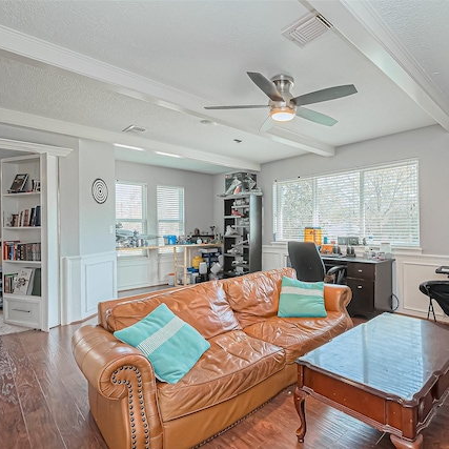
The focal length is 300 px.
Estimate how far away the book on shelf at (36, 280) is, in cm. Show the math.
Endpoints: (37, 268), (35, 296)
Real span ≈ 37.6 cm
Span in the image = √((37 − 35)² + (296 − 268)²) = 28 px
Depth = focal length × real span ÷ span in the image = 300 × 37.6 ÷ 28 = 402.9 cm
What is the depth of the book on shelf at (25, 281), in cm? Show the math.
Endpoints: (23, 267), (23, 295)
Real span ≈ 36.8 cm
Span in the image = 295 − 267 = 28 px
Depth = focal length × real span ÷ span in the image = 300 × 36.8 ÷ 28 = 394.3 cm
